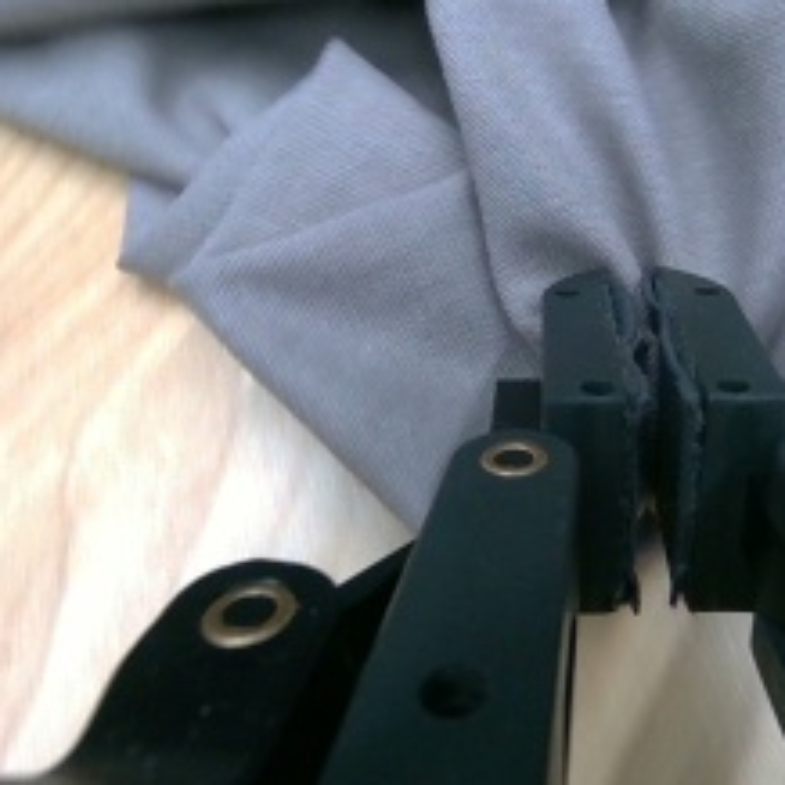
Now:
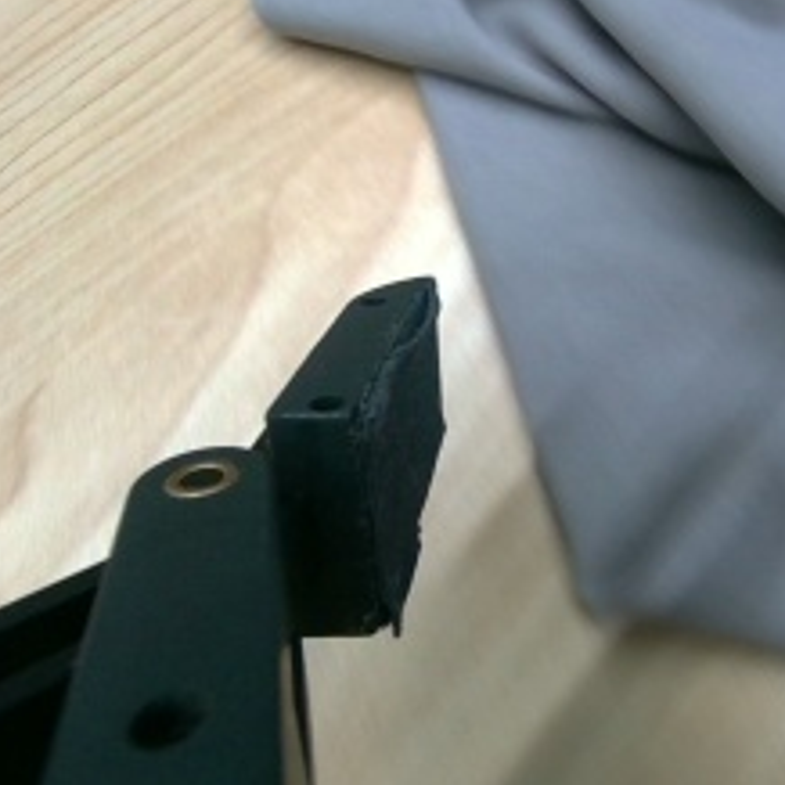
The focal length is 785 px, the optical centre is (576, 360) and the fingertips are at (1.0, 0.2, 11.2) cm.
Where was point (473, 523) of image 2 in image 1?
out of view
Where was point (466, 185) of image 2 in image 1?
[278, 388]
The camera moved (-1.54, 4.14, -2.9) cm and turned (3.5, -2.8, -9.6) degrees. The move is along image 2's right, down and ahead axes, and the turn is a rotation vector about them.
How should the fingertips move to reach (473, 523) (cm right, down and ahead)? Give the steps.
Same point in image 1: out of view, so can't triangulate
Estimated depth ≈ 12.6 cm
Right of the camera = (x − centre x) × depth / focal length = (473 − 576) × 12.6 / 785 = -1.7 cm
Down from the camera = (y − centre y) × depth / focal length = (523 − 360) × 12.6 / 785 = 2.6 cm
Offset = (right, down, depth) − fingertips = (-1.7, 2.6, 12.6) − (1.0, 0.2, 11.2) = (-2.7, 2.4, 1.4) cm
Between the fingers? no
